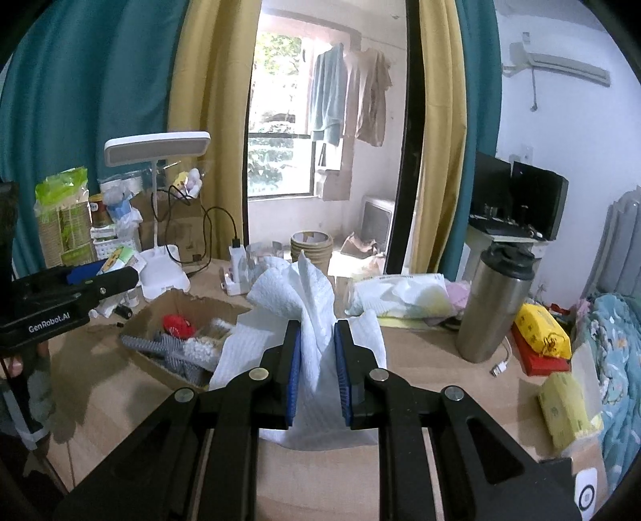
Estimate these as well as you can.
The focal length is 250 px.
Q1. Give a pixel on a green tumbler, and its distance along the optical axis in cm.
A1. This image doesn't seem to have a green tumbler in it.

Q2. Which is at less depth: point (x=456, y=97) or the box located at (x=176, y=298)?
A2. That would be the box located at (x=176, y=298).

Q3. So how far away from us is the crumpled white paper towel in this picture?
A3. About 12.6cm from the camera.

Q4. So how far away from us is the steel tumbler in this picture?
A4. Around 26.0cm.

